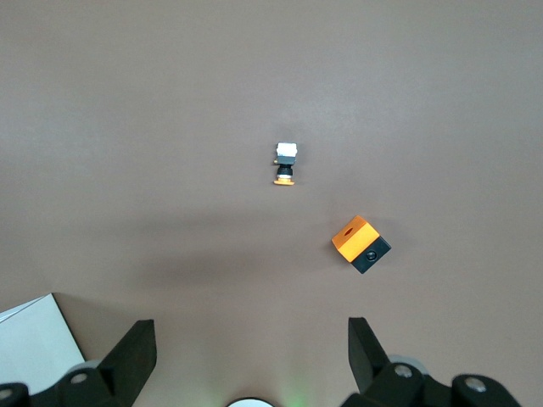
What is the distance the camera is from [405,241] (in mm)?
646

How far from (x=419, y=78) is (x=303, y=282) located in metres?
0.447

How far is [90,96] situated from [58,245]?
0.305 metres

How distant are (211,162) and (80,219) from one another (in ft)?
0.952

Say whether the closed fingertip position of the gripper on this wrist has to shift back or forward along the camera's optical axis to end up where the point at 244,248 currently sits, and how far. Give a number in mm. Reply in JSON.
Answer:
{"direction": "forward", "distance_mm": 490}

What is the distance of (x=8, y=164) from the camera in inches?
25.09

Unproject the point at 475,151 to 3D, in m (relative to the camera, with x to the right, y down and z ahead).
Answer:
(0.383, -0.101, 0.617)

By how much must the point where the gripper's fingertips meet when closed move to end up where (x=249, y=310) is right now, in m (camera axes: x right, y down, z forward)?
(-0.039, 0.158, 0.510)

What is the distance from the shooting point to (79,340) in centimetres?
68.9

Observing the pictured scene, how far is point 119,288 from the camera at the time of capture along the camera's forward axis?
671mm

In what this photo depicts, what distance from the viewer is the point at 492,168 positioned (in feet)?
2.036

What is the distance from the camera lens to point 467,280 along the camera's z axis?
655 millimetres

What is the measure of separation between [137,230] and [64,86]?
0.304 m

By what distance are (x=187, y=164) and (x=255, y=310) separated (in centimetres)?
32.4

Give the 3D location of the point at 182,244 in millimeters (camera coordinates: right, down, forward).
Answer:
(-181, 79, 655)

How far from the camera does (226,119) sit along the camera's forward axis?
2.028 ft

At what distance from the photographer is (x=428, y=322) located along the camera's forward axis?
67.0 centimetres

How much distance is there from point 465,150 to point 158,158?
58.6cm

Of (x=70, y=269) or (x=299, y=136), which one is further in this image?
(x=70, y=269)

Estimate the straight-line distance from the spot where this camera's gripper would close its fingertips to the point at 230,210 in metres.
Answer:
0.487

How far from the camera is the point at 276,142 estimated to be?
623 millimetres

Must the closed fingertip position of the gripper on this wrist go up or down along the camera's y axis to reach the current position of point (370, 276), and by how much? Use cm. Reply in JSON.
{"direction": "down", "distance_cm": 8.5}

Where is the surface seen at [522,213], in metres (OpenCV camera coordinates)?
(0.484, 0.016, 0.632)

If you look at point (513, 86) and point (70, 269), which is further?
point (70, 269)
